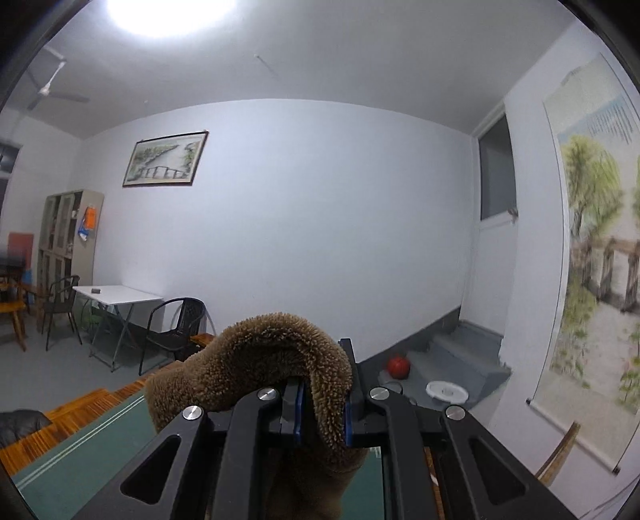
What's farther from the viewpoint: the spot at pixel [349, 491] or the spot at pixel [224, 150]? spot at pixel [224, 150]
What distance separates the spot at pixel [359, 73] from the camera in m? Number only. 1.54
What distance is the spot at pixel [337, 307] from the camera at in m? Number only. 2.05
